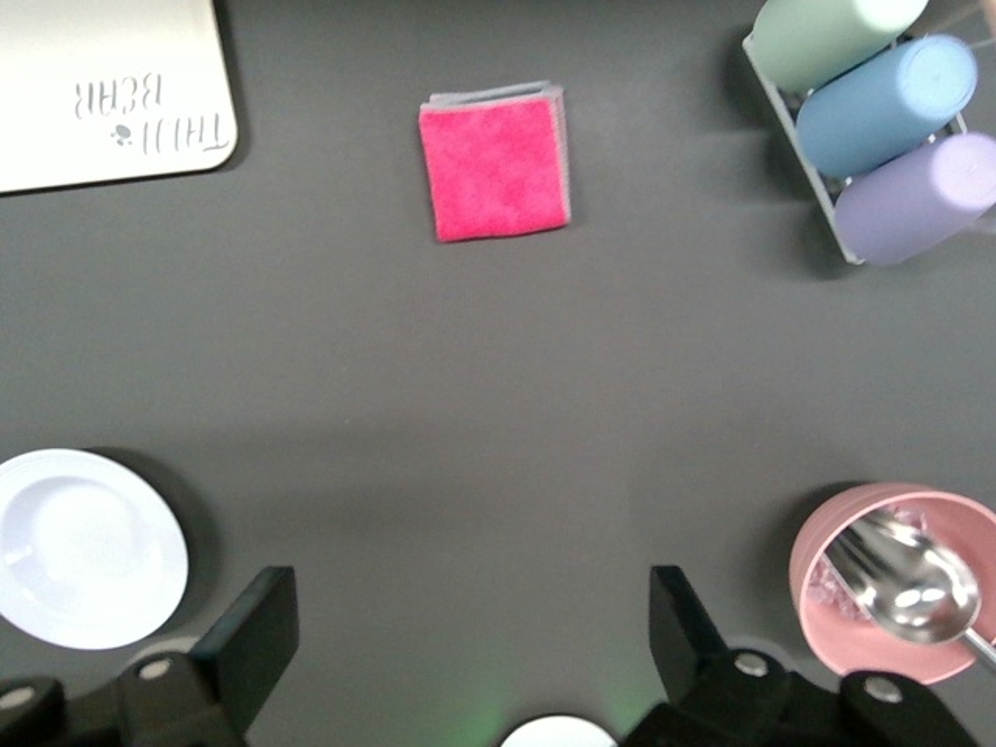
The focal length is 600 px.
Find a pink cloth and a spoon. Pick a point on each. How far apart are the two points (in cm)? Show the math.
Pink cloth: at (495, 143), depth ≈ 51.8 cm
Spoon: at (911, 582), depth ≈ 54.4 cm
Gap across the image ≈ 54.3 cm
Depth gap = 54.4 - 51.8 = 2.6 cm
Distance = sqrt(gap across the image^2 + depth gap^2) = sqrt(54.3^2 + 2.6^2) = 54.4 cm
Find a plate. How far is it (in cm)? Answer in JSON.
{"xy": [95, 567], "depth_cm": 62.8}
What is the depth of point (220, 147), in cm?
53.6
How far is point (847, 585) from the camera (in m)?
0.567
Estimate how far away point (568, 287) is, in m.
0.564
